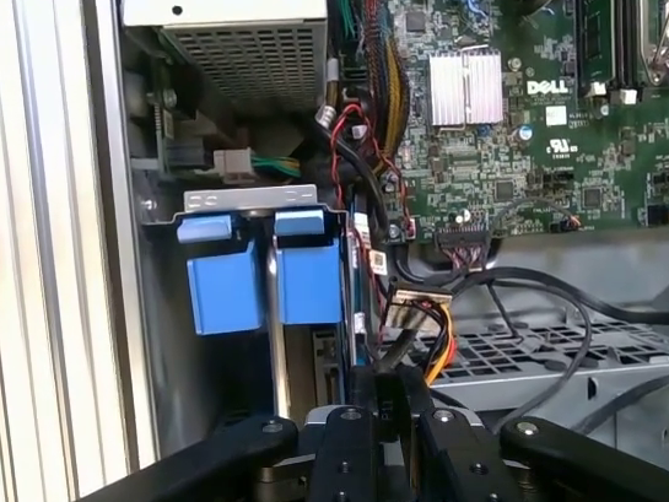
### What distance separates the spot at 295,473 from the camera?
10 centimetres

### please estimate depth for the spot at 255,15
15 centimetres

### Find the depth of the disk seen at 328,370.
18 centimetres

### In terms of distance from the camera, by what margin does the spot at 458,209 exceed the spot at 460,394?
7 centimetres

### depth of the spot at 551,85
30 centimetres

### camera to the spot at 363,194 distance pls
26 centimetres

### 10 centimetres: is the spot at 427,79 farther than that from the camera?
yes

